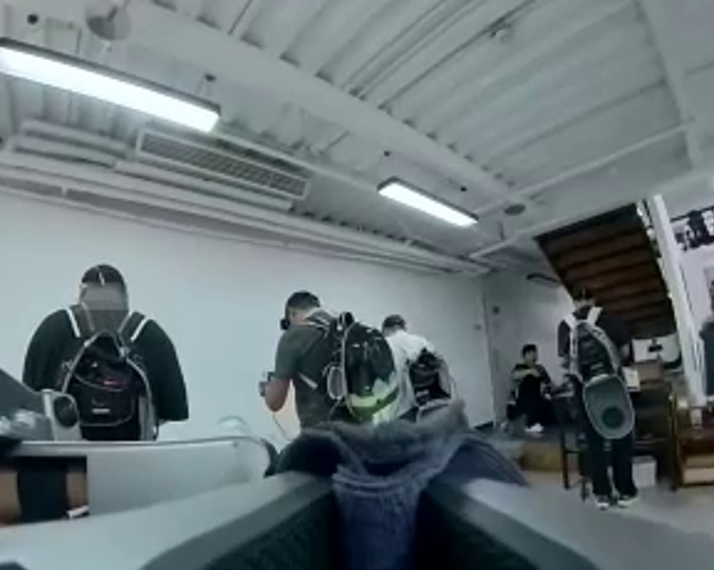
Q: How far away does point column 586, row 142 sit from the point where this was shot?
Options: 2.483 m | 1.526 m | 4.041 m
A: 2.483 m
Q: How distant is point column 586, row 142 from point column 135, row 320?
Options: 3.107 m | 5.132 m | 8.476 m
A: 3.107 m
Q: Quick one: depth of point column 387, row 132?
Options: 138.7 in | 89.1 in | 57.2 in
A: 89.1 in
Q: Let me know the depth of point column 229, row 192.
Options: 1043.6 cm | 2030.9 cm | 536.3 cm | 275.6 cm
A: 275.6 cm
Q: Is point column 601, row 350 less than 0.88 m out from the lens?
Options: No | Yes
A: No
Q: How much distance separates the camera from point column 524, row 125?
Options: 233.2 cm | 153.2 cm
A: 233.2 cm
